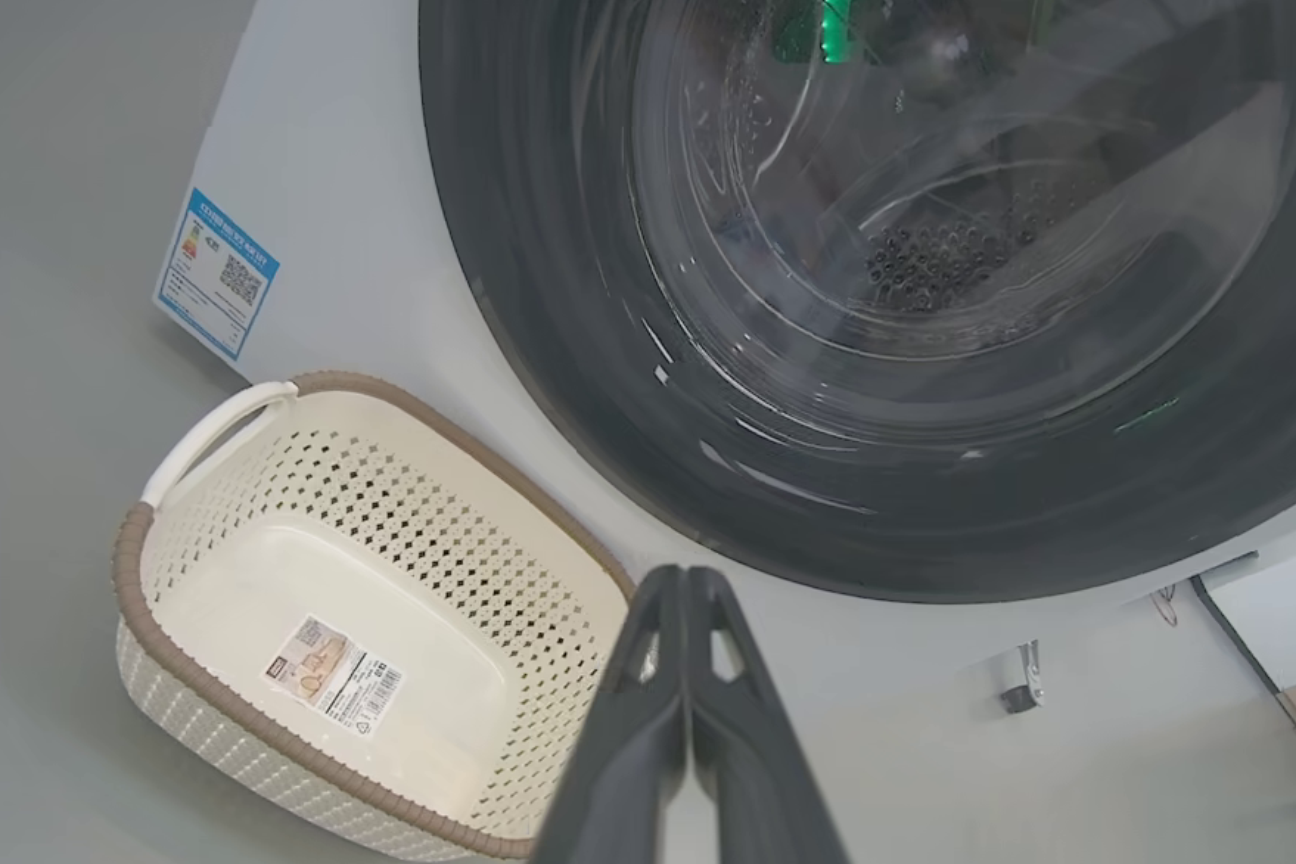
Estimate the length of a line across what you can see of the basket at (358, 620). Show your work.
Physical size ~ 24.5 cm
Edges: (269, 800), (455, 427)
Apparent size = sqrt((455 - 269)**2 + (800 - 427)**2) = 417 px
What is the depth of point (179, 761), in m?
0.409
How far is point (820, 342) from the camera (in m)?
0.431
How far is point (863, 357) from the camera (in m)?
0.429
